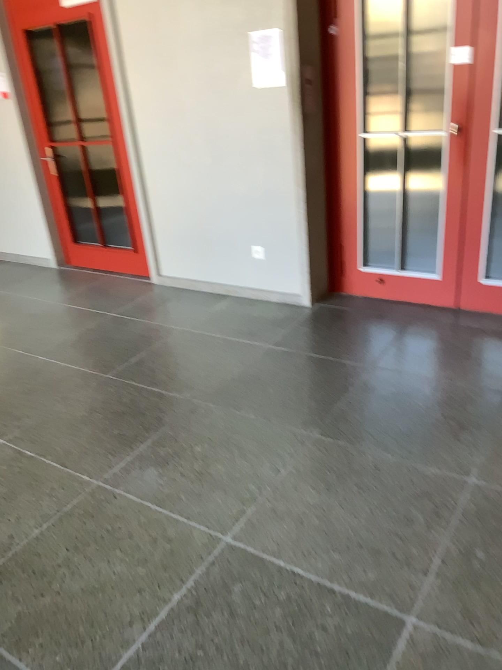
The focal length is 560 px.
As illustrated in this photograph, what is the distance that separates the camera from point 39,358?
11.5 feet

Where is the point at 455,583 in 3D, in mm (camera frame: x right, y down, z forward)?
(640, 798, 1736)

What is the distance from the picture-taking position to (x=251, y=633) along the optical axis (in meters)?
1.65

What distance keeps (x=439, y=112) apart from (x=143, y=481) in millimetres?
2556

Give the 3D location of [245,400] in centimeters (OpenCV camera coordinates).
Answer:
(-2, 37, 285)

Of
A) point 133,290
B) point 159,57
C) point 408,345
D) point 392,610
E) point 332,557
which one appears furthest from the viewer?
point 133,290

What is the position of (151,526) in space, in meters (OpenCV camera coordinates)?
(-0.37, 0.75, 2.09)

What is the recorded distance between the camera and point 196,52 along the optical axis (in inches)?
142

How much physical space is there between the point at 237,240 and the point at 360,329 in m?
1.16

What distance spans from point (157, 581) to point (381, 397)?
1.40m

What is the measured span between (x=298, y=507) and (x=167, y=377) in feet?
4.22

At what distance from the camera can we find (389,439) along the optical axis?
95.7 inches

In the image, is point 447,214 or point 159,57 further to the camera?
point 159,57

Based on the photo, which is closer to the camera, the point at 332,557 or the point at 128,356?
the point at 332,557

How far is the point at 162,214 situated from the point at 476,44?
2410 millimetres

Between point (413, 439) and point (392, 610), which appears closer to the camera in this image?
point (392, 610)

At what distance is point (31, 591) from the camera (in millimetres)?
1867

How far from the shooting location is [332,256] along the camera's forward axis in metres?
3.91

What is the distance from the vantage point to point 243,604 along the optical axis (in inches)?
68.6

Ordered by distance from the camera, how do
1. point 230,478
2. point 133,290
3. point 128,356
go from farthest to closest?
point 133,290
point 128,356
point 230,478

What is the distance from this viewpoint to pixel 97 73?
4.25 metres

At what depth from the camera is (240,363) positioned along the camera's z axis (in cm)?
320

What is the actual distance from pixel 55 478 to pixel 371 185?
2.54 metres
